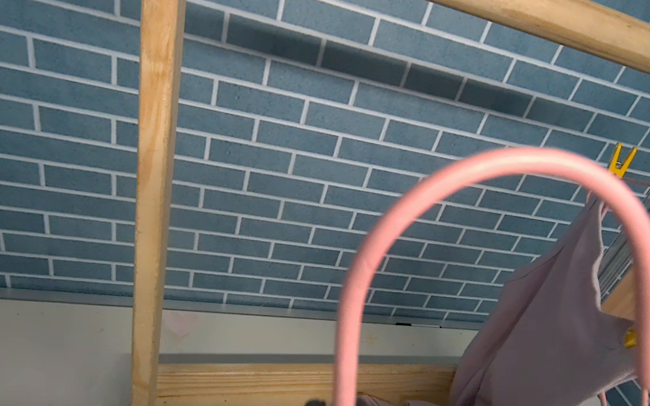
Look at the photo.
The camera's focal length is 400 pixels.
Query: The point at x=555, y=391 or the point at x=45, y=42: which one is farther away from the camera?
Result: The point at x=45, y=42.
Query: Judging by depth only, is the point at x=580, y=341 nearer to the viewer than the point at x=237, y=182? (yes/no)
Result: Yes.
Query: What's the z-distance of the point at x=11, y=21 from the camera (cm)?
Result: 44.7cm.
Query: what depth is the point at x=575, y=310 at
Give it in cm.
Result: 39.2cm.
